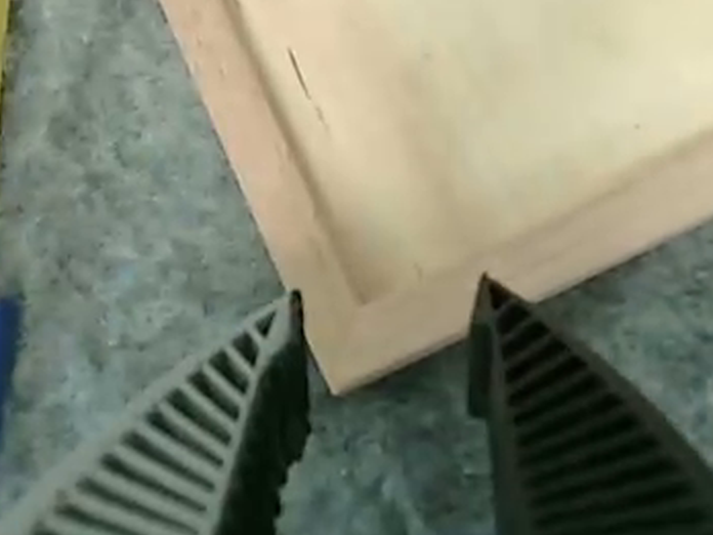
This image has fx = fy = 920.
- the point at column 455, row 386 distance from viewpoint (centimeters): 14.3
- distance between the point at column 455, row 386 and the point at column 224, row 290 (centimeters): 4.0
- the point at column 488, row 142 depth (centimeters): 14.6
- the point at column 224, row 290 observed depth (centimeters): 15.0
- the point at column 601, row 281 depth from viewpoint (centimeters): 14.3
